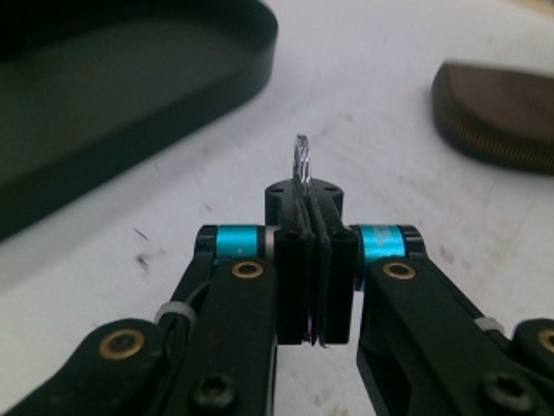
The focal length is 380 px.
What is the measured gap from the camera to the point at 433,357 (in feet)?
0.173

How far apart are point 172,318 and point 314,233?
38 millimetres

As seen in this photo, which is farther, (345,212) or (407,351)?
(345,212)

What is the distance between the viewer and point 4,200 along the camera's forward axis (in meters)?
0.151

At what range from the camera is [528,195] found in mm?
227

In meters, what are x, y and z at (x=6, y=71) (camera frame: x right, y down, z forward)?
(-0.176, -0.088, 0.237)

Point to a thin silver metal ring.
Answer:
[300, 162]

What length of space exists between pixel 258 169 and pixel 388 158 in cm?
8.1

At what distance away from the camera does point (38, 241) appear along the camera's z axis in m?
0.165

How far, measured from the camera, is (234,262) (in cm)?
7.7

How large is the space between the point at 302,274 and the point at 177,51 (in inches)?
9.69

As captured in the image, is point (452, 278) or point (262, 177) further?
point (262, 177)

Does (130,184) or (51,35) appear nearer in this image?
(130,184)

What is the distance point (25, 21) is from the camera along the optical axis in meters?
0.246

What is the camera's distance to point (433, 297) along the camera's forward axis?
67 millimetres

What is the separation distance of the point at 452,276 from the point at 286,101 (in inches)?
5.88

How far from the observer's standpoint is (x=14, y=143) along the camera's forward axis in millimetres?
200

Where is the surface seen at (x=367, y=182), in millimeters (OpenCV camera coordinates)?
(52, -14, 216)
